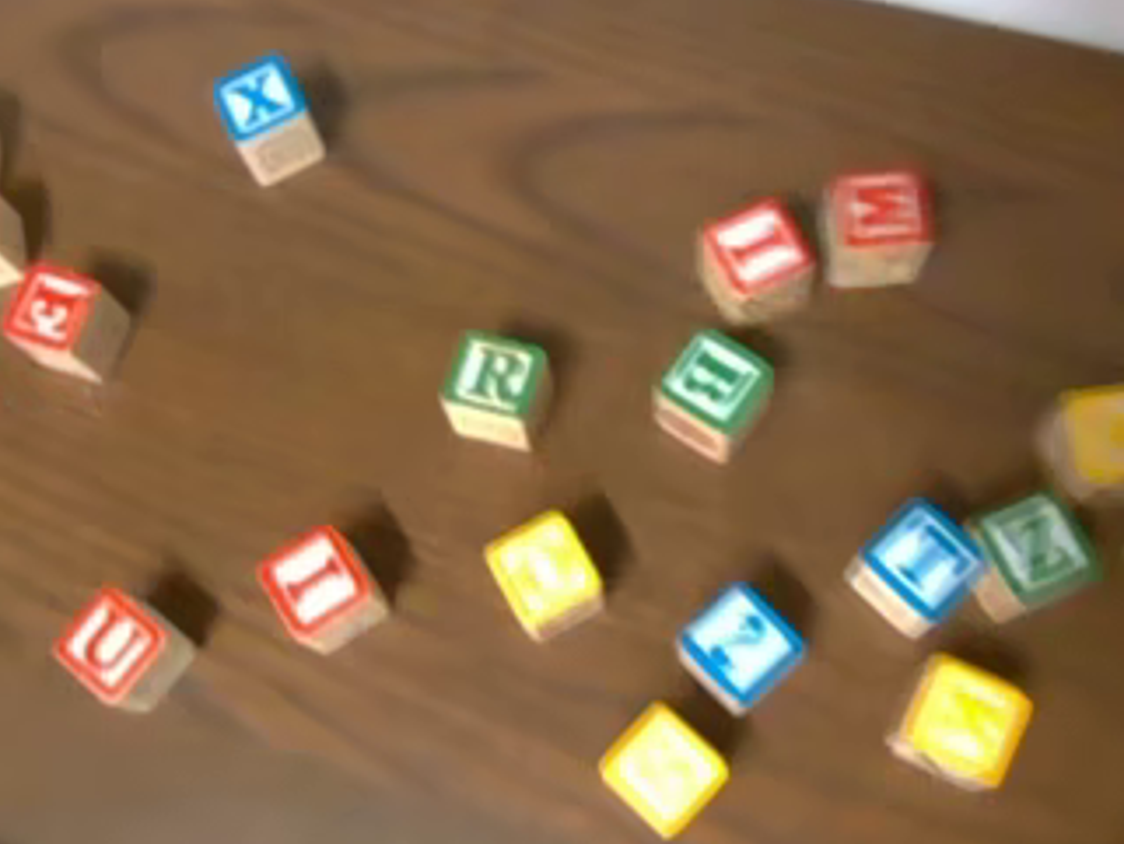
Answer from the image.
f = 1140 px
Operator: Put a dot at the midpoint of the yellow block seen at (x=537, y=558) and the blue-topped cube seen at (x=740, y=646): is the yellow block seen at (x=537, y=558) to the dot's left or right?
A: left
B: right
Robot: A: left
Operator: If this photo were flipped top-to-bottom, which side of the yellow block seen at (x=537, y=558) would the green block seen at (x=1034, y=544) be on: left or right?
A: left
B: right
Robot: B: right
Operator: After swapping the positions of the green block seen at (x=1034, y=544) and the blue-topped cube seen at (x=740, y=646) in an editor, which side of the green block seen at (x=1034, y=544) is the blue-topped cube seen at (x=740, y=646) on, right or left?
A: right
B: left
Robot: A: right
